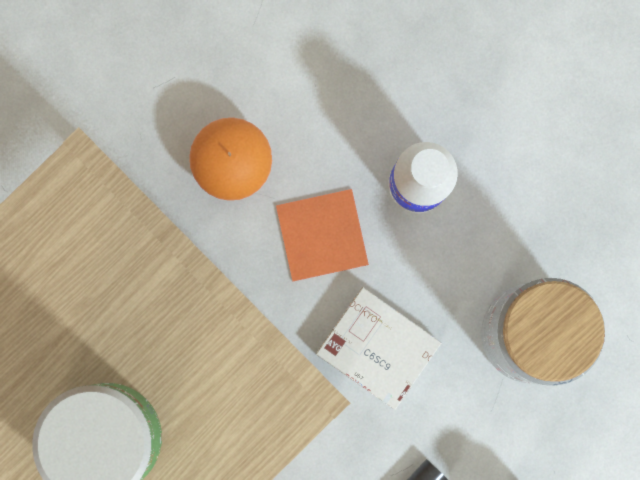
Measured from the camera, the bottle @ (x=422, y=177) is 143 cm away.
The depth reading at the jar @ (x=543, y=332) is 141 cm.
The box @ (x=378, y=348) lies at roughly 153 cm from the camera.
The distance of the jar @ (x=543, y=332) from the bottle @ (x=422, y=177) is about 15 cm.
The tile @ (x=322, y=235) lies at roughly 156 cm from the camera.
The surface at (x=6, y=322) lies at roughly 125 cm from the camera.
